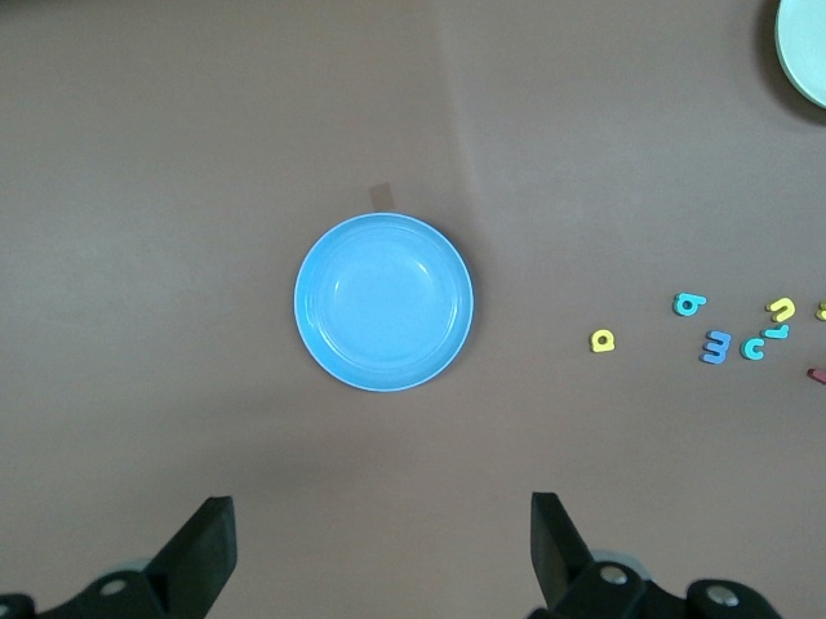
> Give the distance from the end effector fingertips to the blue plate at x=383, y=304. Roughly is fine.
41 centimetres.
